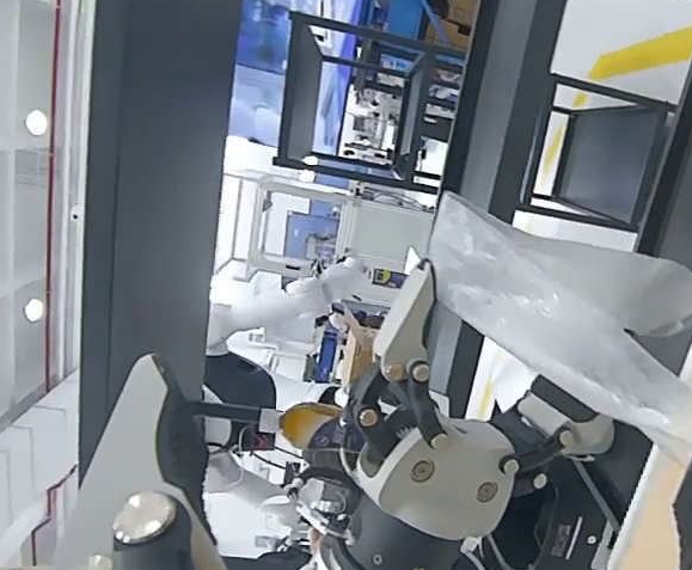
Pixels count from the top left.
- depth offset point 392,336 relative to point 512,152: -24.4 cm
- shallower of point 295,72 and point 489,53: Point 489,53
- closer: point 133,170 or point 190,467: Point 190,467
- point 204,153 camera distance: 75.5 cm
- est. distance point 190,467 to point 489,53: 76.7 cm
